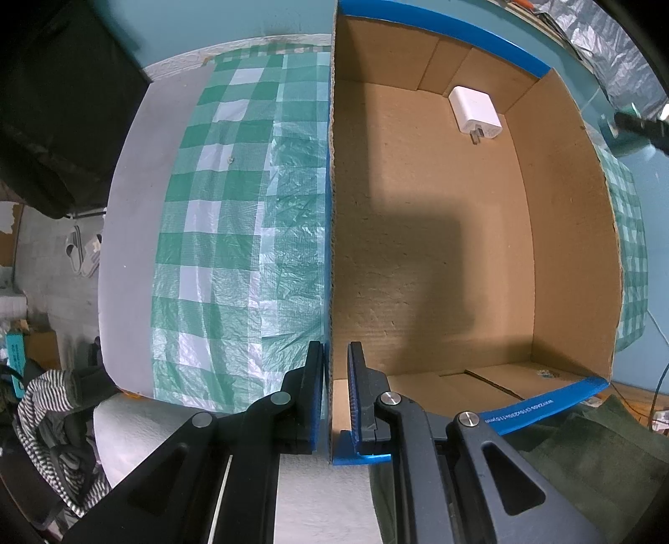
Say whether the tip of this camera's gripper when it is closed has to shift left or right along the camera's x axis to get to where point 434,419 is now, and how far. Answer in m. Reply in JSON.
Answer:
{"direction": "right", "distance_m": 0.034}

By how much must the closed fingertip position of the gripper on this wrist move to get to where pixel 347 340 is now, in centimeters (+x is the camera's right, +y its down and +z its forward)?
(1.2, 1.2, 7.0)

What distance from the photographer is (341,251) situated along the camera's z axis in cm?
20.4

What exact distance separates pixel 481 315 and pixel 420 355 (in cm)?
7.1

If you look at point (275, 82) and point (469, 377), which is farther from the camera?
point (275, 82)

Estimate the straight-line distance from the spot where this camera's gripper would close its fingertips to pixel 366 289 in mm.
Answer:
83

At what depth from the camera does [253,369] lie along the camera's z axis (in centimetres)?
19.8

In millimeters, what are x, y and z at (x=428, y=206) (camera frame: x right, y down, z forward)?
(85, -67, 209)

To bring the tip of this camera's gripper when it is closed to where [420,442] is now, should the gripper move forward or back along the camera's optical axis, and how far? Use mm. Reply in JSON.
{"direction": "back", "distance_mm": 73}

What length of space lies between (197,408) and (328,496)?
18.48 inches

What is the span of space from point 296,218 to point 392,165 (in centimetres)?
9.8

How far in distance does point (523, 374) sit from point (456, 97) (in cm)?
28.0

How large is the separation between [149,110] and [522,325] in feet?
1.63

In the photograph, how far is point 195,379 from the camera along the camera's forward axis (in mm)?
194

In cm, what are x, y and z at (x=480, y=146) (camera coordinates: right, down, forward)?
(16.0, -14.6, 21.5)

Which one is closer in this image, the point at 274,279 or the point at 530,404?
the point at 530,404

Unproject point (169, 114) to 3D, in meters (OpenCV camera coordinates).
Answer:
(-0.191, -0.195, 0.206)

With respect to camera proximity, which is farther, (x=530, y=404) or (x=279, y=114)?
(x=279, y=114)

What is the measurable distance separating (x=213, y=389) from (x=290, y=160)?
21.3 cm

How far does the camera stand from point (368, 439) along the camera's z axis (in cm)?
6.4

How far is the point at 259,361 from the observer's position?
198 millimetres

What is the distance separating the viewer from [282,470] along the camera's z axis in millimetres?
449

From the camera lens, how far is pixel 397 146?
0.692 feet

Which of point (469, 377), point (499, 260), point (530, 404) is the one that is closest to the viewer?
point (530, 404)

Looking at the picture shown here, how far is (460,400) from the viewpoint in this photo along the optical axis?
14.4 centimetres

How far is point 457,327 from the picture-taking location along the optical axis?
0.20m

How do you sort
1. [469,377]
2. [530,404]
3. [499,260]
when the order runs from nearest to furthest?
[530,404]
[469,377]
[499,260]
